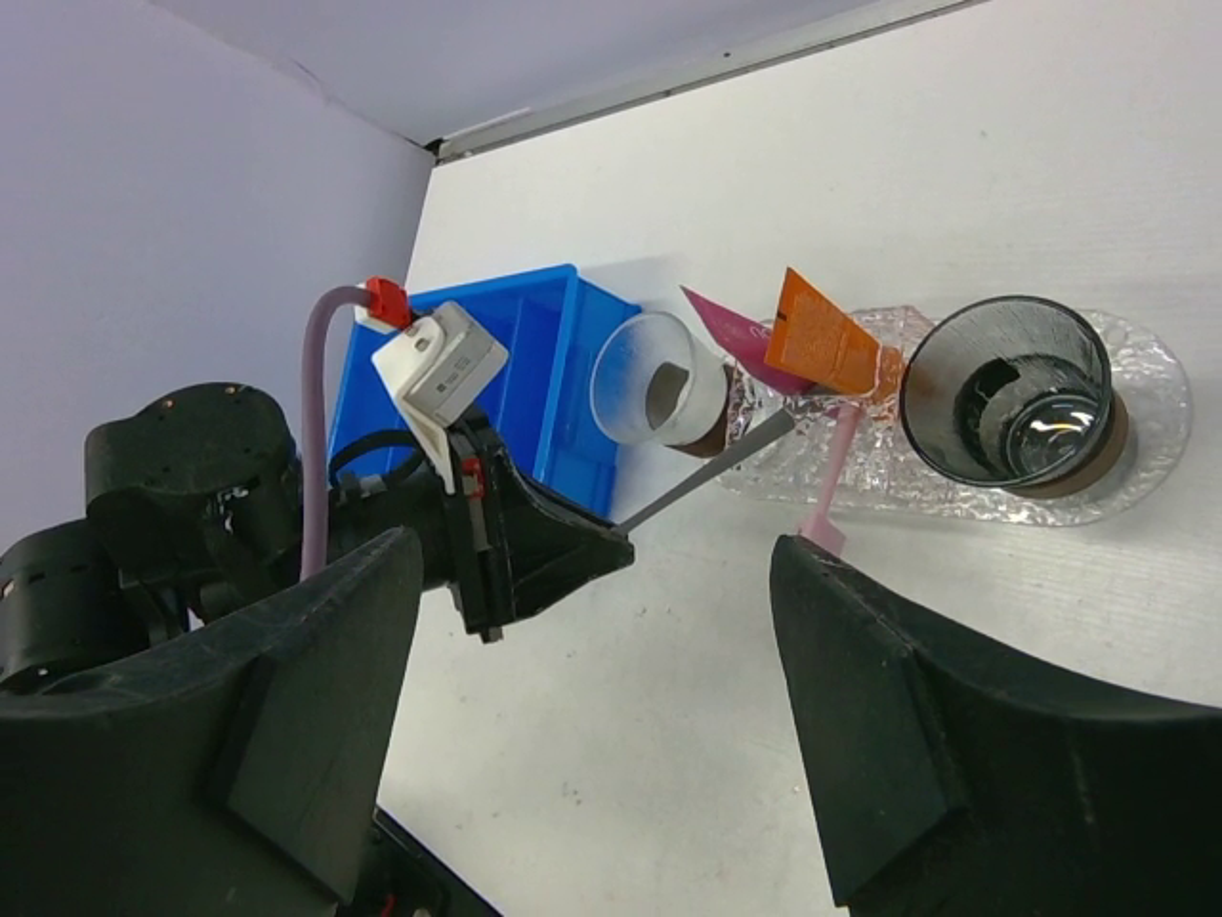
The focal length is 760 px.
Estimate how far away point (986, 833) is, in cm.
6.7
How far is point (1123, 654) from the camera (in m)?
0.354
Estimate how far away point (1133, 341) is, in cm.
37.6
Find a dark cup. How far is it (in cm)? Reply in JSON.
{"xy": [1012, 405], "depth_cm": 37.3}
